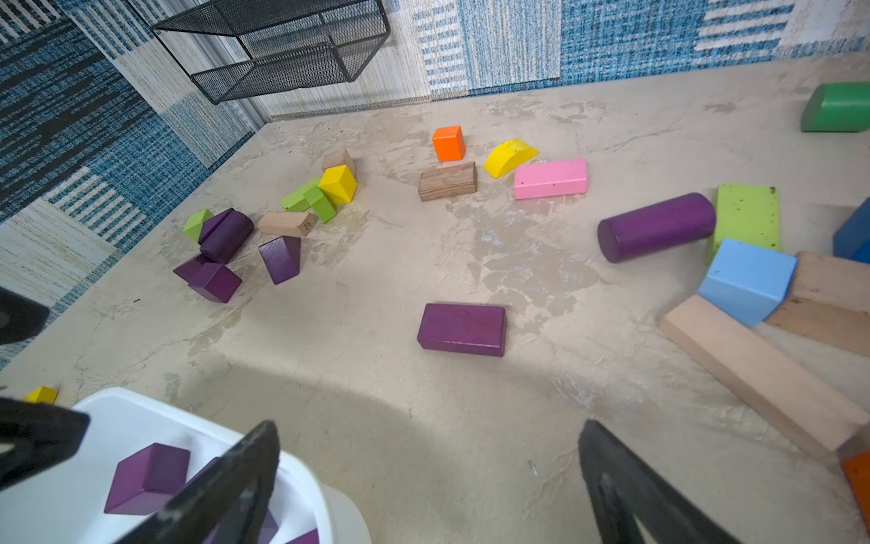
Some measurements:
Carrying the purple bar to the purple cylinder means a horizontal move to the right in the frame.
The answer for where the purple bar is vertically in the image relative to the purple cylinder is down.
